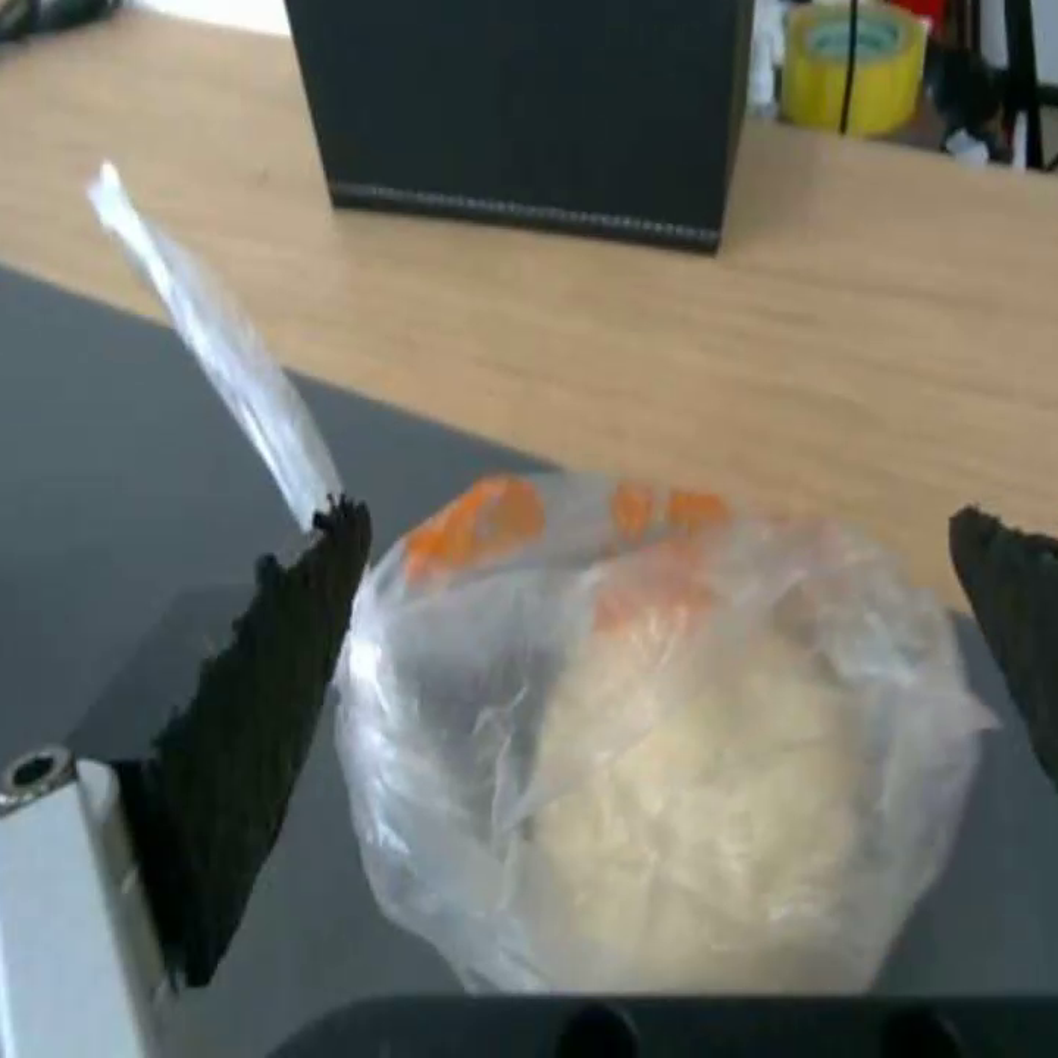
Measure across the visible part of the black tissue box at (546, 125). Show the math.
Actual span ≈ 20.4 cm
Opposite edges: (315, 125), (739, 125)
Span in the image = 739 - 315 = 424 px
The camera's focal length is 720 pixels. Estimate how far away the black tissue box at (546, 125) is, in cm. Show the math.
Distance = focal length * actual span / span in the image = 720 * 20.4 / 424 = 34.6 cm
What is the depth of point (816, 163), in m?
0.37
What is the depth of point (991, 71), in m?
1.80
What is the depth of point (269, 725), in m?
0.09
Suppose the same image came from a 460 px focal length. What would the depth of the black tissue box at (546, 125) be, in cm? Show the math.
Distance = focal length * actual span / span in the image = 460 * 20.4 / 424 = 22.1 cm
